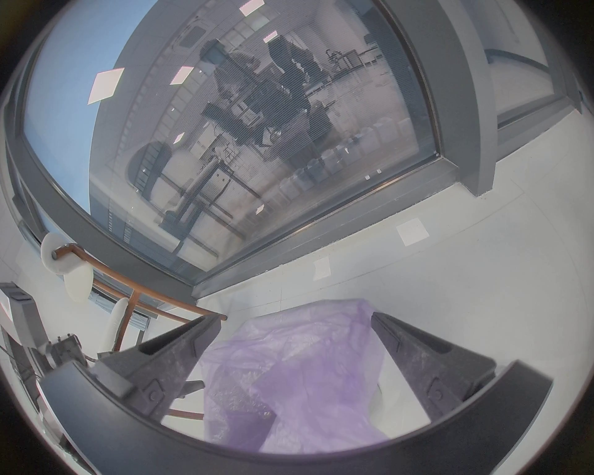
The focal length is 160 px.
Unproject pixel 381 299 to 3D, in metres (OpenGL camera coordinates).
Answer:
(0.191, -0.135, -0.317)

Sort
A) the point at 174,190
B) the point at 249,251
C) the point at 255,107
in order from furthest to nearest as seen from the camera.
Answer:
the point at 249,251, the point at 174,190, the point at 255,107

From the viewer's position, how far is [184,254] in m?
0.765

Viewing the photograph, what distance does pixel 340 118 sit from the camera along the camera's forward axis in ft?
1.070

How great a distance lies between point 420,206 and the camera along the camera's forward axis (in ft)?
1.204

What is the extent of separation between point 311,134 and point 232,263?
2.085ft

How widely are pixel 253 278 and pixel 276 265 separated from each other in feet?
0.451

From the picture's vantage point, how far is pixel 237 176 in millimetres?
451

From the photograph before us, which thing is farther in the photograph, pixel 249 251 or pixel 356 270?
pixel 249 251

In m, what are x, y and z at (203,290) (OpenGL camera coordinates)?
(-0.560, -0.311, -0.855)

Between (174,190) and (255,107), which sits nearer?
(255,107)

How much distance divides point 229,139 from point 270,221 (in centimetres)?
32.4

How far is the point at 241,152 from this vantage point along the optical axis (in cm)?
39.1

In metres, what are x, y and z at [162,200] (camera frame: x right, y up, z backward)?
(-0.507, 0.144, -0.491)

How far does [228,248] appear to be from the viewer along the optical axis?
2.401 ft

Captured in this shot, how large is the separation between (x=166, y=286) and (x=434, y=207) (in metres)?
1.322

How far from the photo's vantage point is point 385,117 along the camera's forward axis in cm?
31.1

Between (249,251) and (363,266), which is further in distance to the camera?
(249,251)

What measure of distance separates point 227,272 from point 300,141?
2.149ft

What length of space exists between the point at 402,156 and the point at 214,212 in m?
0.660

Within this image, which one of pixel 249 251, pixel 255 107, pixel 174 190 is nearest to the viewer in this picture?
pixel 255 107

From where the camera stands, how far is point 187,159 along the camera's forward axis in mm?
386

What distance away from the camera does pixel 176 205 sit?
512 millimetres
